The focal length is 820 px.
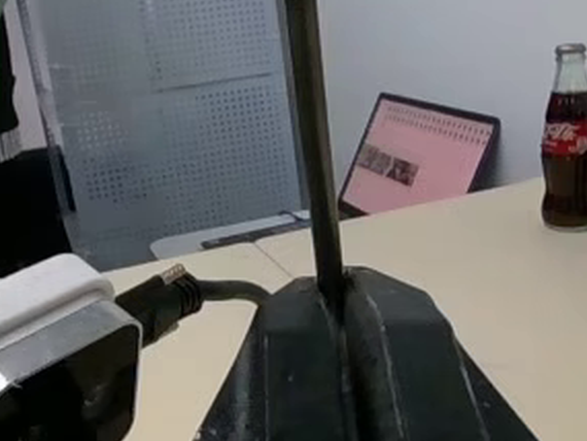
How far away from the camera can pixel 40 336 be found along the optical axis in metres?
0.165

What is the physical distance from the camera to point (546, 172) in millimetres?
770

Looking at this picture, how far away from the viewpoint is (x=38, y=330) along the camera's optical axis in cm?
16.7

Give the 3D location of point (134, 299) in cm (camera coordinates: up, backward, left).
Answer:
(-1.9, -19.7, 3.9)

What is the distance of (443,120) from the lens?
44.79 inches

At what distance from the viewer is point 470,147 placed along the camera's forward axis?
1.074 m

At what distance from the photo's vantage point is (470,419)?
0.069 metres

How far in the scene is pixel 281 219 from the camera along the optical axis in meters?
1.371

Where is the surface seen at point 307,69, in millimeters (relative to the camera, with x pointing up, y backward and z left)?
(17, -94, -2)

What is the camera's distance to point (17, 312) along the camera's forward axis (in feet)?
0.546

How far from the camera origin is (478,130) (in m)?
1.061
